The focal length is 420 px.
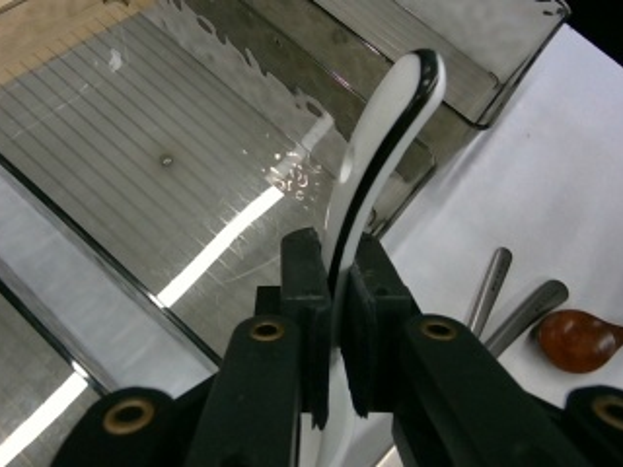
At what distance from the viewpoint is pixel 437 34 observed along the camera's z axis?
0.378m

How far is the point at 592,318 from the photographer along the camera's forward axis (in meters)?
0.293

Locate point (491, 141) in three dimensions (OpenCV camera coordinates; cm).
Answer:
(14.6, -7.5, 34.9)

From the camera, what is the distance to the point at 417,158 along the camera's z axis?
23.6 cm

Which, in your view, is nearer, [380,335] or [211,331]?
[380,335]

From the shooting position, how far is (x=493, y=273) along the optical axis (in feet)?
0.978

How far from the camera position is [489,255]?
1.008ft

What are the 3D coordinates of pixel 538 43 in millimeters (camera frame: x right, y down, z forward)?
(167, -140, 318)

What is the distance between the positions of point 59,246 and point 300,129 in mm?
173

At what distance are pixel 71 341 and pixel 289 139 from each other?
0.185m

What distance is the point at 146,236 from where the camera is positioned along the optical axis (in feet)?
0.812

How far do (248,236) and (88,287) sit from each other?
0.313 ft

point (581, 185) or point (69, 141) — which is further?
point (581, 185)

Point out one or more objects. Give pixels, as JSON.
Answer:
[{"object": "white spoon", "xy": [380, 146]}]

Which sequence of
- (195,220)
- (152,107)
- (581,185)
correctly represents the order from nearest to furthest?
(195,220) → (152,107) → (581,185)

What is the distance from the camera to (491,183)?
33.2cm

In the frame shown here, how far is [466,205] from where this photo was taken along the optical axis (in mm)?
319

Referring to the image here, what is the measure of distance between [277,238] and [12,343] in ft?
0.508
